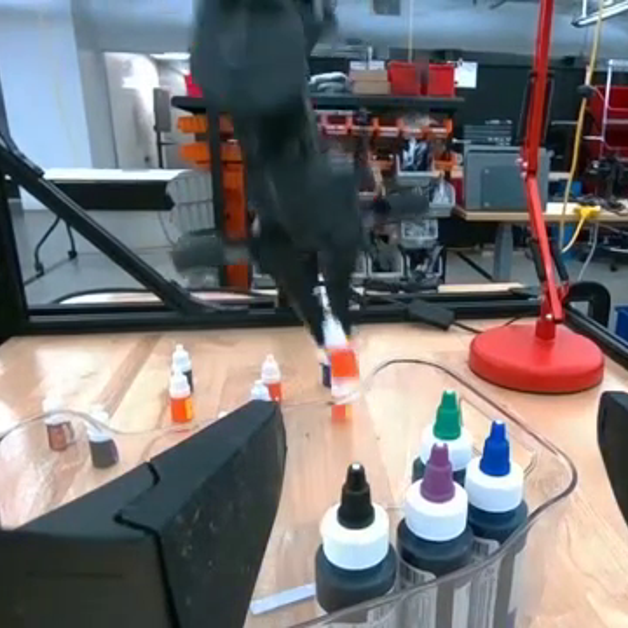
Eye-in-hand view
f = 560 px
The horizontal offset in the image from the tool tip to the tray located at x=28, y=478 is 11.0 inches left.
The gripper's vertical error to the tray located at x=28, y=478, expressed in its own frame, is 8.0 inches down.
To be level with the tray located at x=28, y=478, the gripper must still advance 9.8 inches.
